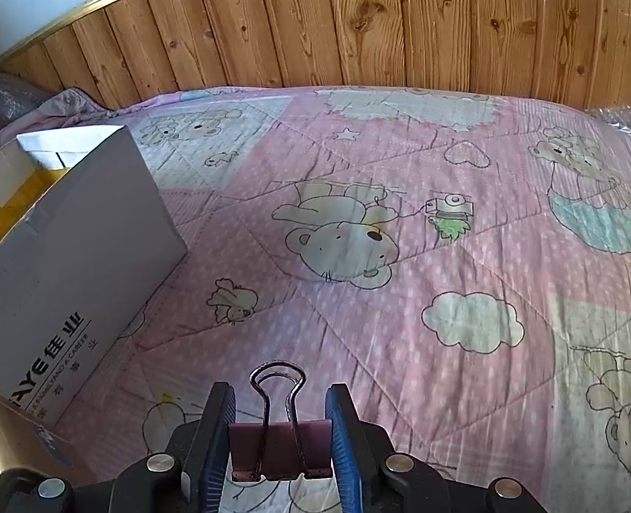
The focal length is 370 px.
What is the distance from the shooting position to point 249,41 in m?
0.47

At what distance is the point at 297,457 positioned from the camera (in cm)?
10.2

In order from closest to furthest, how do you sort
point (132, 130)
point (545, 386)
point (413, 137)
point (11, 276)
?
point (11, 276) < point (545, 386) < point (413, 137) < point (132, 130)

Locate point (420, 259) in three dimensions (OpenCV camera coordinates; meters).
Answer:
(0.075, 0.001, 0.254)

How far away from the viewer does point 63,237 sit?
0.18 metres

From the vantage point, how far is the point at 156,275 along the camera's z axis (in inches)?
10.19

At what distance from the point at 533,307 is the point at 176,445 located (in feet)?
0.74

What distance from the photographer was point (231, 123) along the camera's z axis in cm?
44.4

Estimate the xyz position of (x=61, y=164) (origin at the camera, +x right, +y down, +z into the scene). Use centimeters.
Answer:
(-22.8, -9.3, 27.2)

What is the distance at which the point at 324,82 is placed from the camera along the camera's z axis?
502 millimetres

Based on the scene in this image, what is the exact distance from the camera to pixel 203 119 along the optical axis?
467 mm

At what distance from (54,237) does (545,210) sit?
1.193 feet

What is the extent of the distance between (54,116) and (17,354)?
0.63 metres

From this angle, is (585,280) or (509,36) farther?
(509,36)

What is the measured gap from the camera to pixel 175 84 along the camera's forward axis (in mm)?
542

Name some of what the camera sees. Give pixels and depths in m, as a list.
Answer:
- pink binder clip (279, 446): 0.102 m
- cardboard box (40, 299): 0.167 m

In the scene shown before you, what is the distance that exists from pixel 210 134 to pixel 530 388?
0.43 meters

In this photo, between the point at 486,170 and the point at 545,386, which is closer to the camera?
the point at 545,386
